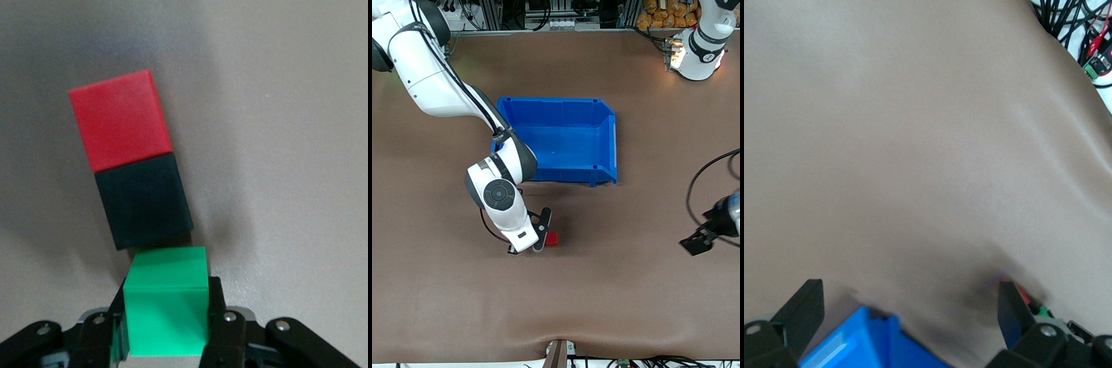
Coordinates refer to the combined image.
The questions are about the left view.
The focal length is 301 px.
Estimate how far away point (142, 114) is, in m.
0.123
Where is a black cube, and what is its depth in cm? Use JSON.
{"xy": [145, 199], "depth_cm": 12.5}
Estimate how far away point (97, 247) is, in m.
0.163
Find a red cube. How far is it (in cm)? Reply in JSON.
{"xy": [121, 117], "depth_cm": 12.2}
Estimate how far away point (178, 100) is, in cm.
16.1
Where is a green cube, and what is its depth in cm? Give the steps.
Pixel: (169, 306)
Edge pixels: (124, 303), (209, 301)
Apparent size = √((209 - 124)² + (303 - 301)²) = 85 px
Physical size ≈ 3.4 cm
Distance = focal length × physical size / apparent size = 301 × 3.4 / 85 = 12.0 cm
